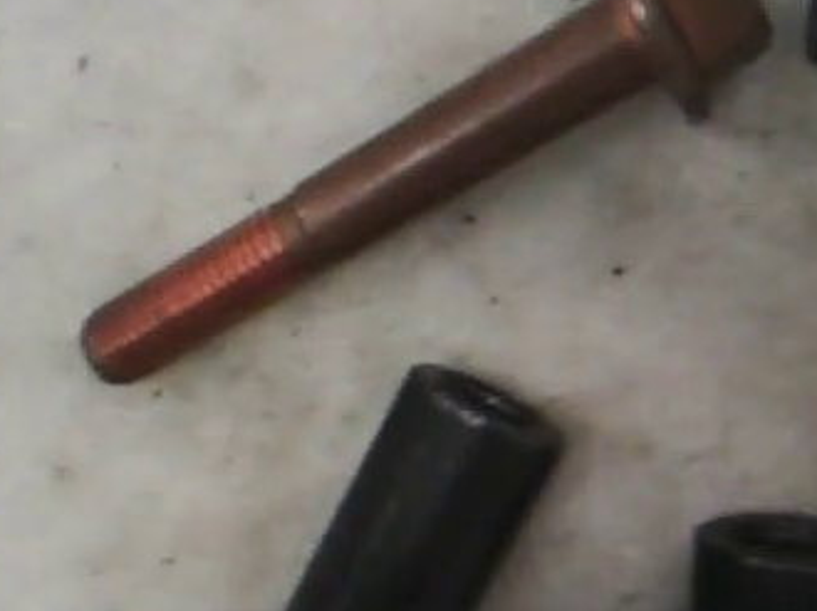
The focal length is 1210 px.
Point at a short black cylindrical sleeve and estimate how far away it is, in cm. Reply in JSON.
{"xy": [419, 533], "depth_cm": 11.9}
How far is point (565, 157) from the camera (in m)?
0.123
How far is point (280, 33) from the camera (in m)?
0.129
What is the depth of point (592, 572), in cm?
13.0
